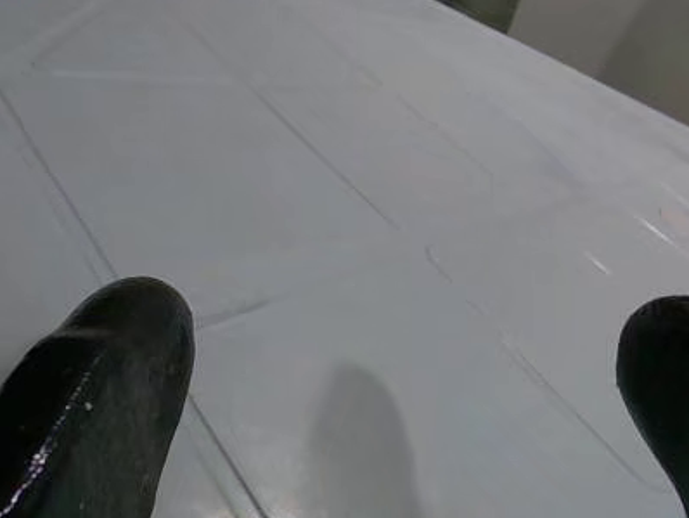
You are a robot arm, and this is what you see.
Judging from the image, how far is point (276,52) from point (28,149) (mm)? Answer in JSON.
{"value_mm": 193}

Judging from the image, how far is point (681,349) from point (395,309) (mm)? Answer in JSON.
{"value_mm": 130}

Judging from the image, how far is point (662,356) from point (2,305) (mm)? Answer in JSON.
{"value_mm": 126}

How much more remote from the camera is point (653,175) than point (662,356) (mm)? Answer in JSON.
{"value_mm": 417}

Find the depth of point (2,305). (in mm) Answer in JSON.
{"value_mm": 147}

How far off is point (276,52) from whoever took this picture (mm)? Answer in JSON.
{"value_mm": 366}

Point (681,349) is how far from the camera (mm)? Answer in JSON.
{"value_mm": 87}

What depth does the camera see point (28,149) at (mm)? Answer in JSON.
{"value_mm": 197}

